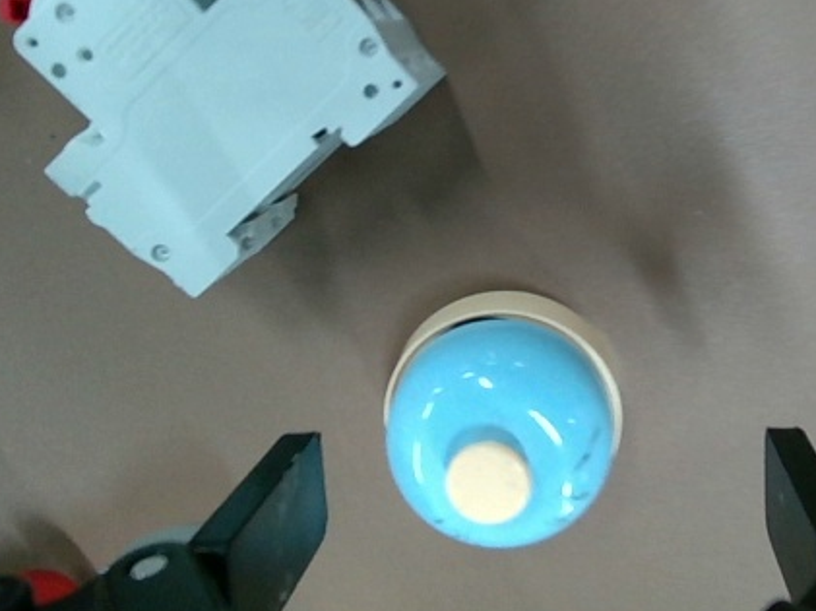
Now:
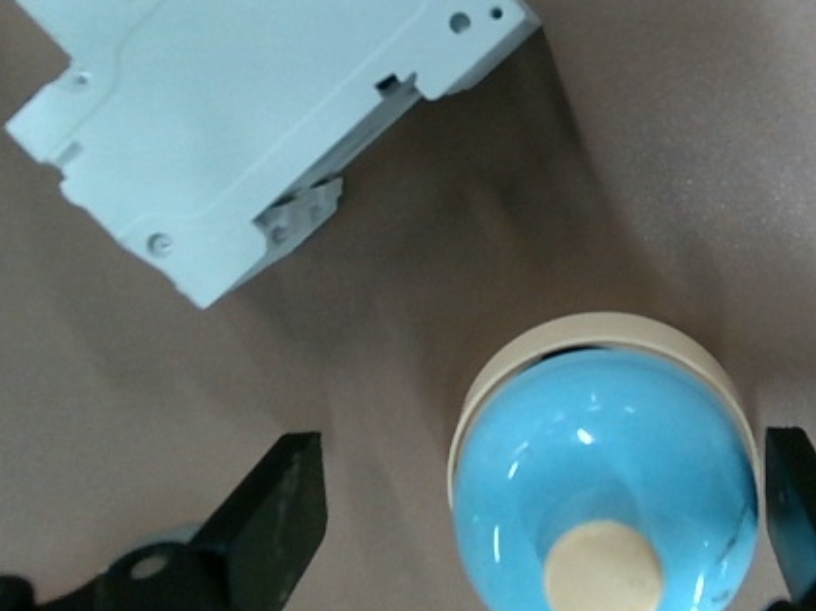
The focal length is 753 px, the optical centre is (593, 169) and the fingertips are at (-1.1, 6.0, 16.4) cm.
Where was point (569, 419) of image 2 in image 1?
[469, 371]
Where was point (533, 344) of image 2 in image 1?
[449, 315]
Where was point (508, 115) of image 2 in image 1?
[423, 142]
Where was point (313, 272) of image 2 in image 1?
[278, 263]
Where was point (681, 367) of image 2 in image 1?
[555, 331]
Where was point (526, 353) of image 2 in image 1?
[443, 322]
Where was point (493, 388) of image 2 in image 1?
[417, 349]
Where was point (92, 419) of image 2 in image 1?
[112, 381]
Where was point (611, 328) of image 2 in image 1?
[505, 304]
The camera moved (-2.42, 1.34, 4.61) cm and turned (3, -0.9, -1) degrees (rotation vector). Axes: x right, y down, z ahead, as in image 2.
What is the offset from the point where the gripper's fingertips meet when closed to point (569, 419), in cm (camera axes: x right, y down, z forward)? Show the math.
In image 1: (469, 371)
Lens distortion: small
Corrected for the turn = (469, 371) rotated by (-3, 0.9, 1) degrees = (475, 411)
Shift in x = 475 - 569 = -94 px
Pixels from centre = 475 - 593 = -118 px
Depth = (focal length * move right - pixels from centre * move ahead) / shift = (753 * (-2.42) - (-118) * 4.61) / (-94) = (-1822.26 - (-543.98)) / (-94) = -1278.28 / (-94) = 13.6 cm
Right of the camera = (x - centre x) * depth / focal length = (569 - 593) * 13.6 / 753 = -0.4 cm
Down from the camera = (y - centre y) * depth / focal length = (419 - 169) * 13.6 / 753 = 4.5 cm
Offset = (right, down, depth) - fingertips = (-0.4, 4.5, 13.6) - (-1.1, 6.0, 16.4) = (0.7, -1.5, -2.8) cm
Would the fingertips close on that exact spot? maybe
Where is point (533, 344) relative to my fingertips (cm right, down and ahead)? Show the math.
In image 1: (449, 315)
Lens distortion: small
Corrected for the turn = (449, 315) rotated by (-3, 0.9, 1) degrees = (457, 353)
Shift in x = 457 - 533 = -76 px
Pixels from centre = 457 - 593 = -136 px
Depth = (focal length * move right - pixels from centre * move ahead) / shift = (753 * (-2.42) - (-136) * 4.61) / (-76) = (-1822.26 - (-626.96)) / (-76) = -1195.3 / (-76) = 15.7 cm
Right of the camera = (x - centre x) * depth / focal length = (533 - 593) * 15.7 / 753 = -1.3 cm
Down from the camera = (y - centre y) * depth / focal length = (344 - 169) * 15.7 / 753 = 3.6 cm
Offset = (right, down, depth) - fingertips = (-1.3, 3.6, 15.7) - (-1.1, 6.0, 16.4) = (-0.2, -2.4, -0.7) cm
Would the fingertips close on that exact spot? no
